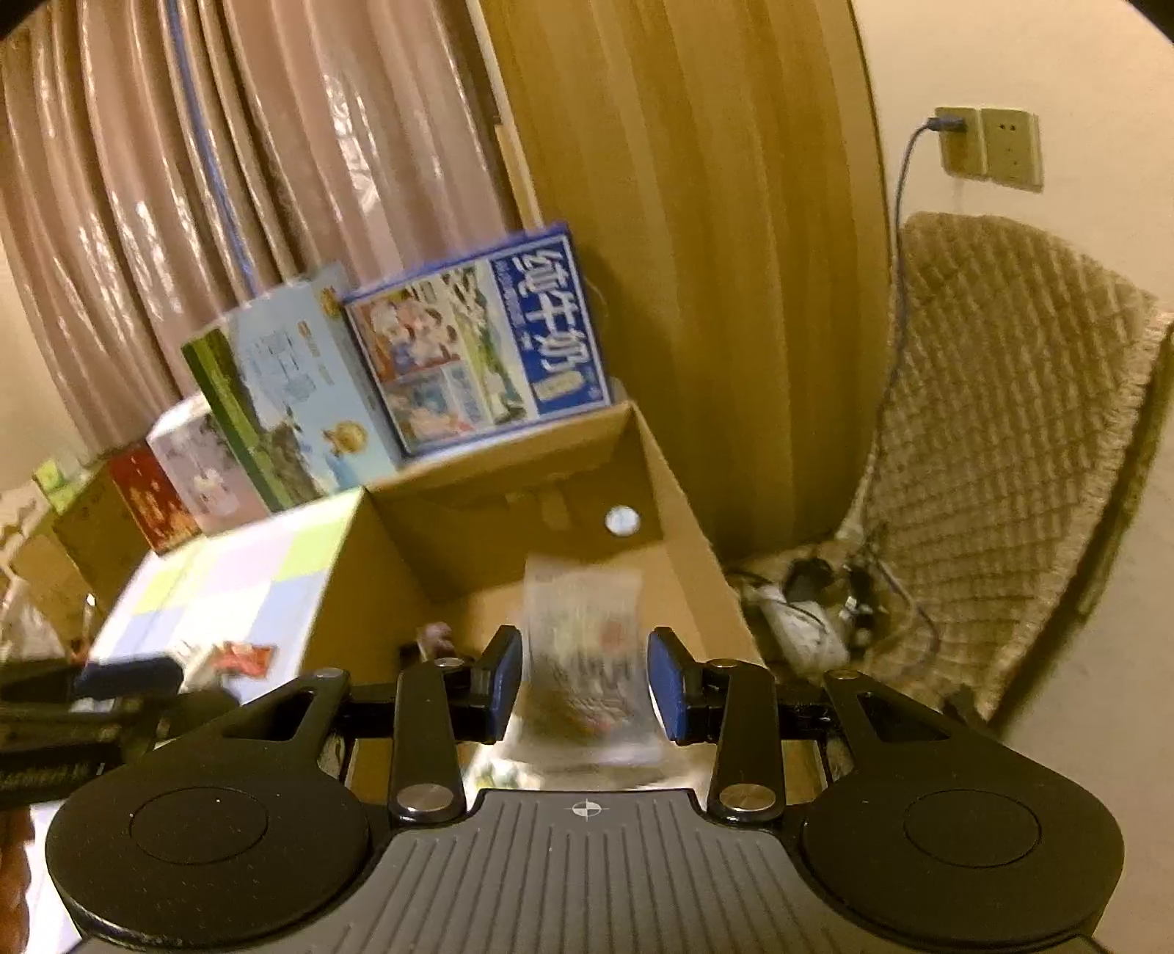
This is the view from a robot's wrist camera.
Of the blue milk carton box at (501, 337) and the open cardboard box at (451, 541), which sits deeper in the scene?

The blue milk carton box

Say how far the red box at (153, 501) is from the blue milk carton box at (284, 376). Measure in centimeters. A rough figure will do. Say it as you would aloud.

Thirty-three centimetres

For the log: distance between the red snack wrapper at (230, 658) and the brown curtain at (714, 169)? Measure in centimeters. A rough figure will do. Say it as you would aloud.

Seventy-nine centimetres

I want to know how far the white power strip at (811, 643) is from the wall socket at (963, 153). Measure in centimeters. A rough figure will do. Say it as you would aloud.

Sixty-five centimetres

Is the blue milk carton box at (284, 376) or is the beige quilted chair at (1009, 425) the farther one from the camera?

The blue milk carton box

